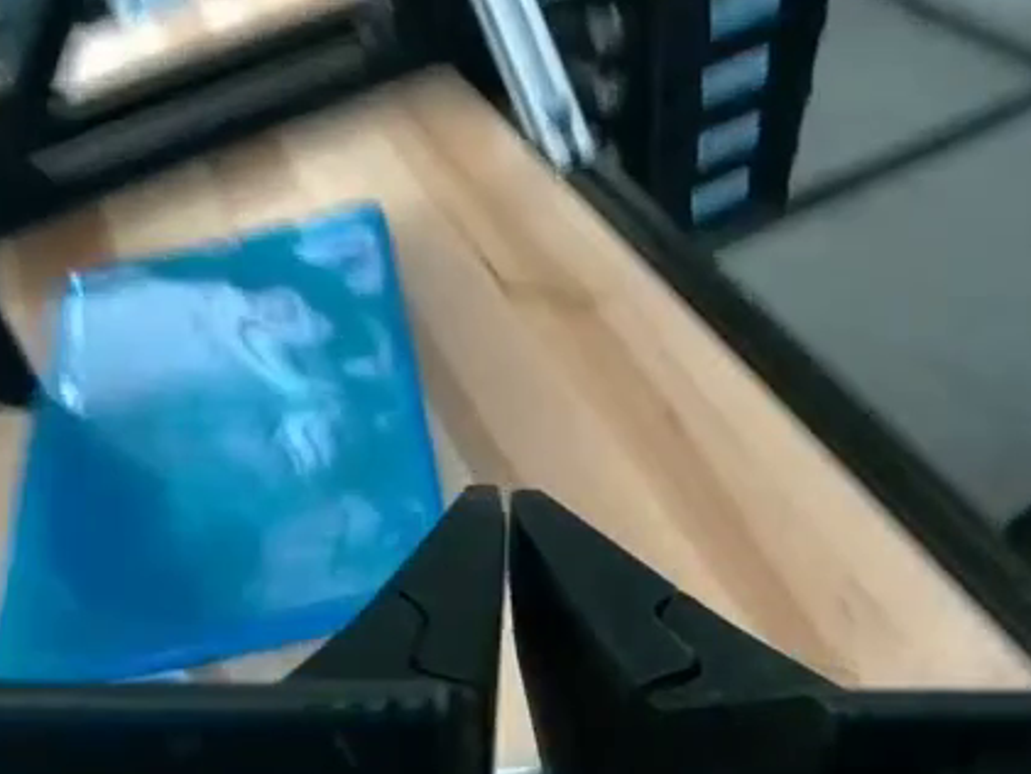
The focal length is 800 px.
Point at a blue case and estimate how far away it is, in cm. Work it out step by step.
Pixel: (228, 505)
Edges: (20, 490), (422, 404)
Span in pixels = sqrt((422 - 20)^2 + (490 - 404)^2) = 411 px
Physical span: about 13.6 cm
Distance from the camera = focal length * physical span / span in pixels = 800 * 13.6 / 411 = 26.5 cm
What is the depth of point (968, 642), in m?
0.191
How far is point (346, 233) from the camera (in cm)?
31.6
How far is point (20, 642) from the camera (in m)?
0.228
